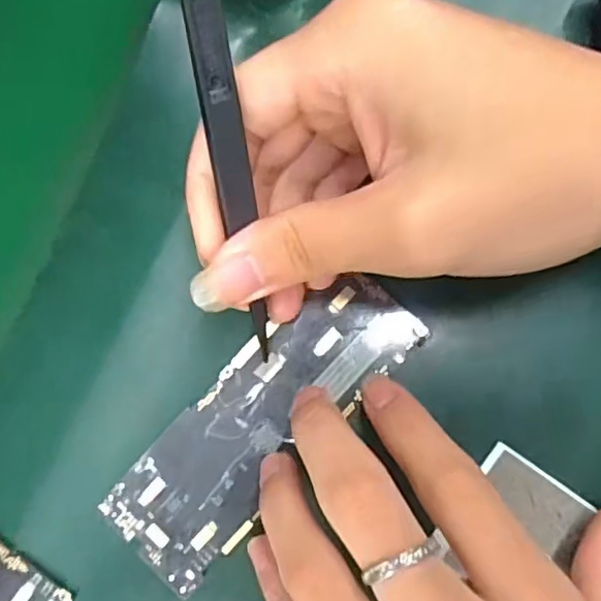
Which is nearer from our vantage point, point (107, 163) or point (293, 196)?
point (293, 196)

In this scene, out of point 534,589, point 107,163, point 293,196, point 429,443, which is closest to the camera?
point 534,589

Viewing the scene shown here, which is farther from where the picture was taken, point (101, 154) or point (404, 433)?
point (101, 154)

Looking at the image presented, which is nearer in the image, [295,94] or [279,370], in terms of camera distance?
[295,94]

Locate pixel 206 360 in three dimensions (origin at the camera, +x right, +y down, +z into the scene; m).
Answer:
(-0.034, 0.022, 0.219)

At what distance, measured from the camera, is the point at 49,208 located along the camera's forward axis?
23.3 centimetres

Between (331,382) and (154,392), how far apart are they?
0.063 m

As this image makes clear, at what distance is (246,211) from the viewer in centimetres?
18.2

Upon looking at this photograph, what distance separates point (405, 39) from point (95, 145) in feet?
0.421

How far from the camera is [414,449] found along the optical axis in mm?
183

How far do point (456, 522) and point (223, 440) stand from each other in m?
0.085

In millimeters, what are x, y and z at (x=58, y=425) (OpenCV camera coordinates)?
(-89, 46, 220)

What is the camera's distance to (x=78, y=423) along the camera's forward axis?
0.219 meters

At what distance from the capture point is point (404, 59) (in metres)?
0.156

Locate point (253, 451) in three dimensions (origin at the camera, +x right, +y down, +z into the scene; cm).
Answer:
(-1.6, 5.3, 21.5)

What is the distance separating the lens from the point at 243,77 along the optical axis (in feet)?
0.551

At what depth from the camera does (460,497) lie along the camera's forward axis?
6.74 inches

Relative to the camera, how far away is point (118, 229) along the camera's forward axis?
227 mm

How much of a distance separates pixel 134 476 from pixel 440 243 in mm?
132

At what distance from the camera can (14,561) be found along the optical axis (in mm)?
209

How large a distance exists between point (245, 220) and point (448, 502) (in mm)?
98

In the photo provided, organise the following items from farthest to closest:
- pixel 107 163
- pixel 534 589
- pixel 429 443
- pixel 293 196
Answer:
pixel 107 163
pixel 293 196
pixel 429 443
pixel 534 589

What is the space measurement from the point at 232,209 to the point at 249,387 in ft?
0.223
